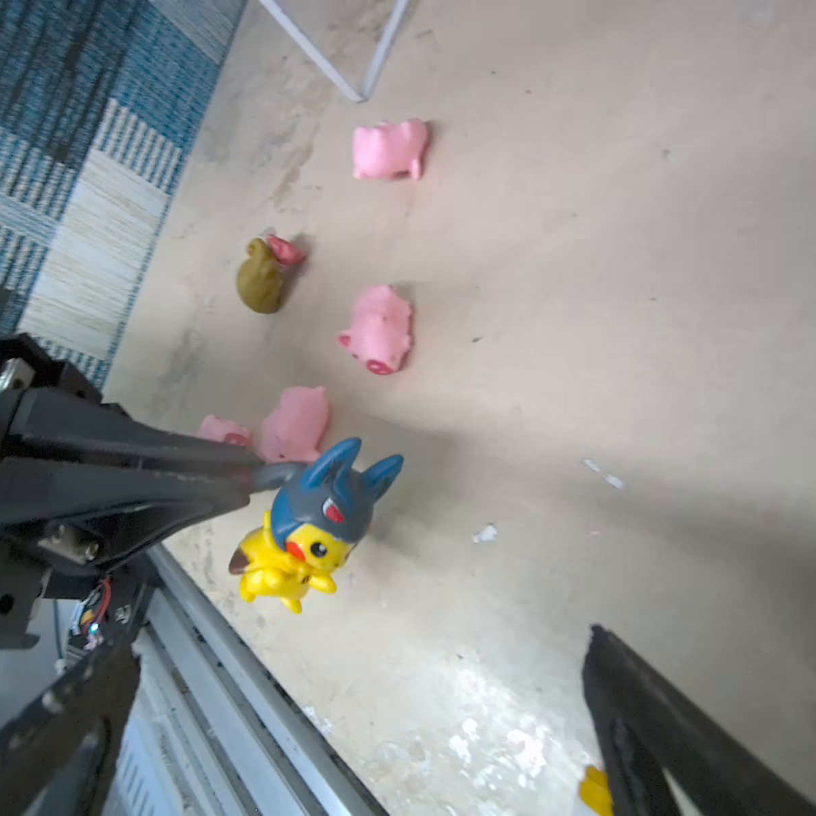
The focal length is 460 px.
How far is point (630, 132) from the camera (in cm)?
18.9
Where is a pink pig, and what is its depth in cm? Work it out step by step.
Position in the image: (378, 338)
Opposite edges: (363, 360), (398, 295)
Size in pixels = √((398 - 363)² + (360 - 295)²) = 74 px
True size ≈ 3.7 cm
Distance from the camera = focal length · true size / size in pixels = 460 · 3.7 / 74 = 23.0 cm
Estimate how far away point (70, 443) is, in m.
0.161
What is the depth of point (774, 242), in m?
0.145
